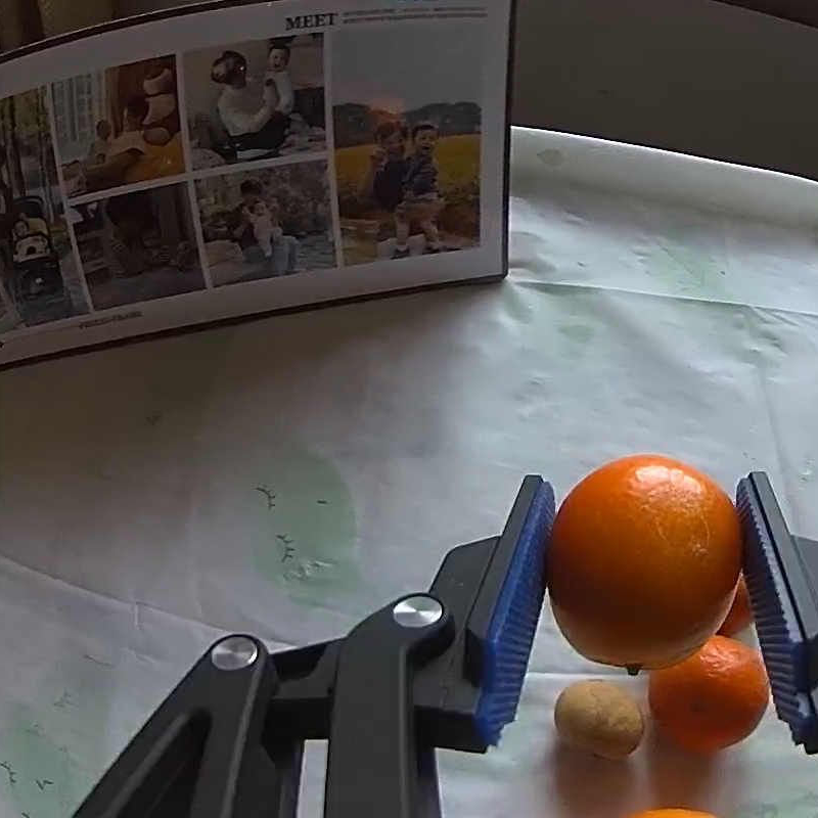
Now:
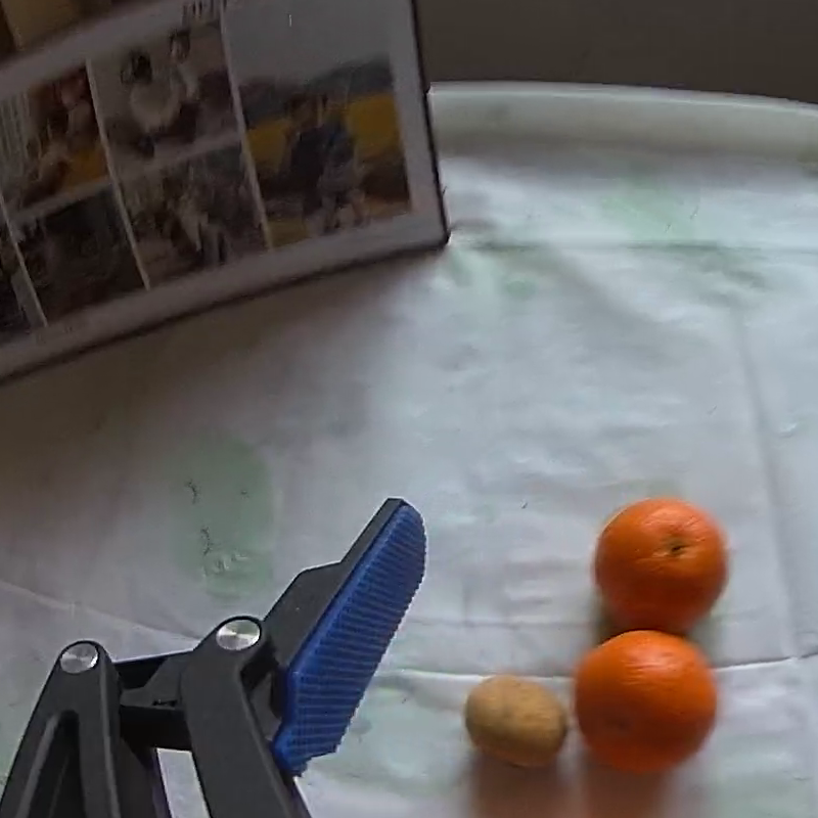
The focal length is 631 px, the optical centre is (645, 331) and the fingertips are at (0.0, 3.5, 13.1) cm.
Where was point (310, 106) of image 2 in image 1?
[400, 136]
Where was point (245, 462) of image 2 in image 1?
[323, 473]
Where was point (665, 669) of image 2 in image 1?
[735, 664]
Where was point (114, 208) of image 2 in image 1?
[185, 204]
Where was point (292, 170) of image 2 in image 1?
[374, 194]
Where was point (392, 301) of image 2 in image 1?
[458, 330]
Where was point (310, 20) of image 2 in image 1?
[412, 53]
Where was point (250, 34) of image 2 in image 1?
[351, 56]
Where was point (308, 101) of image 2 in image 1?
[399, 131]
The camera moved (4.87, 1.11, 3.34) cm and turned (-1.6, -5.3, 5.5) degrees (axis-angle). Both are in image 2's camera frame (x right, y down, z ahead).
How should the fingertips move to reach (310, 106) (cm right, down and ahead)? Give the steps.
In image 1: (400, 136)
Lens distortion: too large to triangulate
Estimated depth ≈ 22.3 cm
Right of the camera ≈ -13.9 cm
Down from the camera ≈ -9.3 cm
Offset = (right, down, depth) − fingertips = (-13.9, -9.3, 22.3) − (0.0, 3.5, 13.1) = (-13.9, -12.8, 9.2) cm
Would the fingertips close on that exact spot? no
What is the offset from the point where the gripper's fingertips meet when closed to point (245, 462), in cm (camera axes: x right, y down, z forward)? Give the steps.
In image 1: (323, 473)
Lens distortion: too large to triangulate
Estimated depth ≈ 19.4 cm
Right of the camera ≈ -14.6 cm
Down from the camera ≈ 4.8 cm
Offset = (right, down, depth) − fingertips = (-14.6, 4.8, 19.4) − (0.0, 3.5, 13.1) = (-14.6, 1.3, 6.3) cm
Would the fingertips close on that exact spot? no
